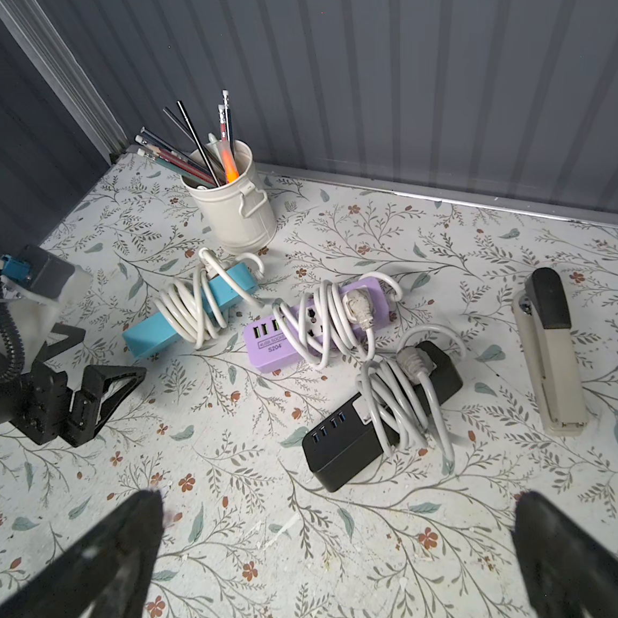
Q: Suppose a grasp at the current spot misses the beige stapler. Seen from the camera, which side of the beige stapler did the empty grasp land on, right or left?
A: Left.
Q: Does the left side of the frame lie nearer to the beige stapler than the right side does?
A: No.
